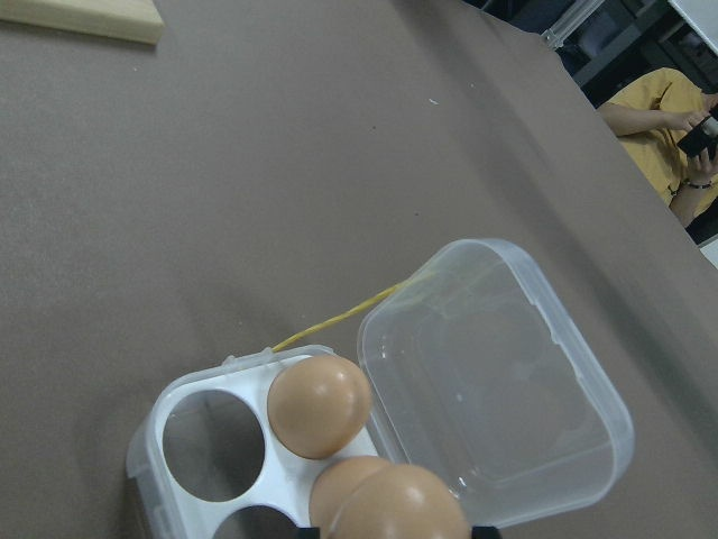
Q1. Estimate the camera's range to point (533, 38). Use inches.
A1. Point (533, 38) sits about 42.4 inches away.

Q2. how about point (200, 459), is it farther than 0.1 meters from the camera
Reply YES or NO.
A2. YES

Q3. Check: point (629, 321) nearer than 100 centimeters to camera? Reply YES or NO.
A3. YES

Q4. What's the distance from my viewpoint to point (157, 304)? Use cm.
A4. Depth: 25.0 centimeters.

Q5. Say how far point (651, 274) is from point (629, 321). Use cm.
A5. The distance is about 17.3 centimeters.

